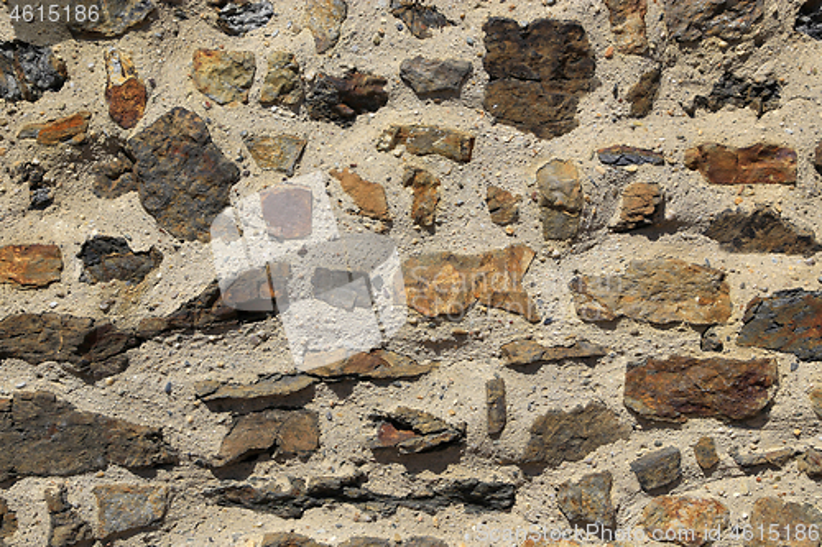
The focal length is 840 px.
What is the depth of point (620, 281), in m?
1.34
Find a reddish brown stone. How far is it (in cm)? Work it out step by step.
Position in the image: (699, 388)
Endpoints: (625, 390), (776, 383)
Apparent size = sqrt((776 - 625)^2 + (390 - 383)^2) = 151 px
Actual size: about 24.0 cm
Depth = focal length * actual size / apparent size = 840 * 24.0 / 151 = 133.5 cm
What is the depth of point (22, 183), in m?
1.36
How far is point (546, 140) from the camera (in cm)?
135.9
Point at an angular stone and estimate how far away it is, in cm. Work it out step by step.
Position in the image: (655, 294)
Endpoints: (574, 294), (729, 293)
Apparent size = sqrt((729 - 574)^2 + (294 - 293)^2) = 155 px
Actual size: about 24.5 cm
Depth = focal length * actual size / apparent size = 840 * 24.5 / 155 = 132.8 cm
